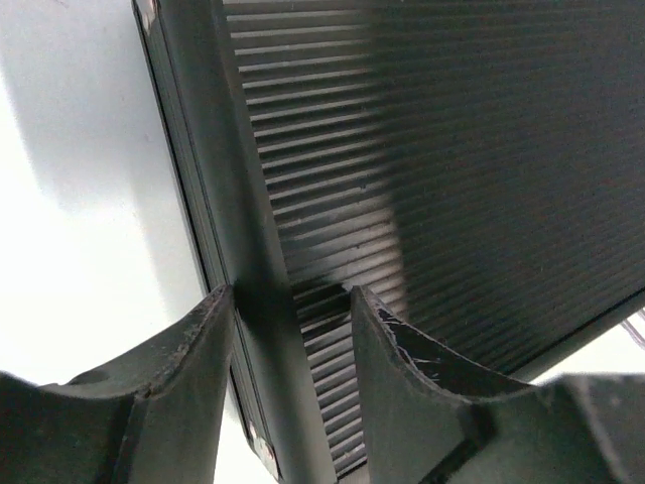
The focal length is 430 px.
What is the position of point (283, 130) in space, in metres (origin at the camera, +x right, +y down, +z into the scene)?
(-0.013, -0.036, 0.142)

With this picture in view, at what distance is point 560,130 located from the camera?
0.710 feet

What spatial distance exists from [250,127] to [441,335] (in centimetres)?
11.3

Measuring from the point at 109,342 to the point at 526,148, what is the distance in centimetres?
20.2

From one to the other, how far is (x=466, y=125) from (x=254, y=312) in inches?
4.67

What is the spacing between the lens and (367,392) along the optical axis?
105mm

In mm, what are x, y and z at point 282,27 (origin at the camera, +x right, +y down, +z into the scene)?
(-13, -70, 141)

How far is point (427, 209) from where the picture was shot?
17.5 cm

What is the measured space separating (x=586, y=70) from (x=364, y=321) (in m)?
0.201

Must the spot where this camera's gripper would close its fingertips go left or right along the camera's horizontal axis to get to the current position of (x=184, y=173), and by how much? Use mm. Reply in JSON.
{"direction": "left", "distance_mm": 41}

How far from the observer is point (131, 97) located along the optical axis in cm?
17.3

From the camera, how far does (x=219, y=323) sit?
10.4cm

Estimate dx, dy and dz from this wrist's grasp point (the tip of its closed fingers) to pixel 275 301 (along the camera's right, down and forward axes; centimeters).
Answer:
(-0.5, 0.1, -1.3)

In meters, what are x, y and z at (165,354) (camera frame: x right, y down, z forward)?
(-0.031, 0.022, 0.084)

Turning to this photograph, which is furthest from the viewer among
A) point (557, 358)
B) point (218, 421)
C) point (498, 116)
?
point (557, 358)

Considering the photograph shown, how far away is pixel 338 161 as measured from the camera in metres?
0.153

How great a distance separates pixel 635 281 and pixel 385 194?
7.19 inches

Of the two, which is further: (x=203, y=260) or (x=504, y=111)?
(x=504, y=111)

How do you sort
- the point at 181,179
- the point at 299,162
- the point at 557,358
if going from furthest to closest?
the point at 557,358 > the point at 181,179 > the point at 299,162

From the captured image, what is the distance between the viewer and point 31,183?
0.512 feet

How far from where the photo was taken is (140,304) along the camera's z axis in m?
0.177

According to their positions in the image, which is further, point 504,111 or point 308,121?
point 504,111

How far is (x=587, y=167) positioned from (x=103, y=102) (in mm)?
230

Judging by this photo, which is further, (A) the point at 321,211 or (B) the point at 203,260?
(B) the point at 203,260

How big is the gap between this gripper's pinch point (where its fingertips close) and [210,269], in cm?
3.9

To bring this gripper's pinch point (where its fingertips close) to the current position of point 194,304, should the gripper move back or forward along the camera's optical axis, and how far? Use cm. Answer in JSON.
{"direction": "forward", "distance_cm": 4.0}

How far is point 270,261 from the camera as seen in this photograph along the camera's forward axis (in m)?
0.134
